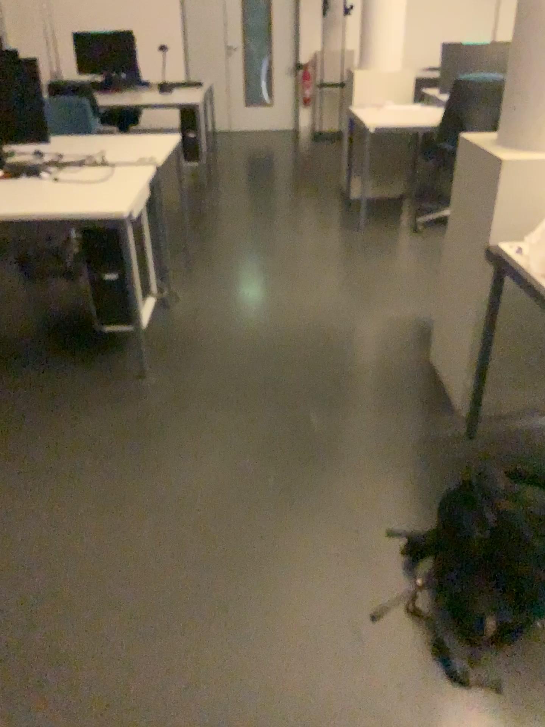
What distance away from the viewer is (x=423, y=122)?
15.1 feet

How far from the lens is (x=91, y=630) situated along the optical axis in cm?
157

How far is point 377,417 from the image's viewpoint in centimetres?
239

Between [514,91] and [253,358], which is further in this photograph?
[253,358]

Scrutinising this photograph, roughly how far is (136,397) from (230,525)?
0.87 m

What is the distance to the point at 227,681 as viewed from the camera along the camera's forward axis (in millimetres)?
1438

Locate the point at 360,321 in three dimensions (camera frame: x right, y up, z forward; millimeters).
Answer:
(454, 177, 3131)

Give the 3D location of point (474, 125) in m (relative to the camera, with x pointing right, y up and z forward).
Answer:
(1.31, 1.49, 3.96)

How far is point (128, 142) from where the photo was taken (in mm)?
3717

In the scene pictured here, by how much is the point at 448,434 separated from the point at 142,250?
1.63 metres

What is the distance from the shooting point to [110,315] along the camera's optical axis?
8.83ft

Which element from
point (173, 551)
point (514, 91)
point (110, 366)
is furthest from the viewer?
point (110, 366)

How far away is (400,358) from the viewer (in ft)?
9.14

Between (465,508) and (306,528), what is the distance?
50cm

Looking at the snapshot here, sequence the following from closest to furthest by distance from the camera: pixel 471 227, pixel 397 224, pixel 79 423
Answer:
pixel 471 227 < pixel 79 423 < pixel 397 224

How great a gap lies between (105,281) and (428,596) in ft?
5.91

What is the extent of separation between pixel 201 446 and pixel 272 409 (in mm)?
355

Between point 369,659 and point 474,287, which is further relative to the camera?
point 474,287

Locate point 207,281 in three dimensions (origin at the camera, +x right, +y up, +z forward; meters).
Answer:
(-0.38, 0.44, 3.65)

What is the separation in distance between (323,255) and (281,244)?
369 millimetres

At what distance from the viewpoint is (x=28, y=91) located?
109 inches

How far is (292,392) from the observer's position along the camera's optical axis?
8.43ft

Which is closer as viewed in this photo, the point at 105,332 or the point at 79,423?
the point at 79,423
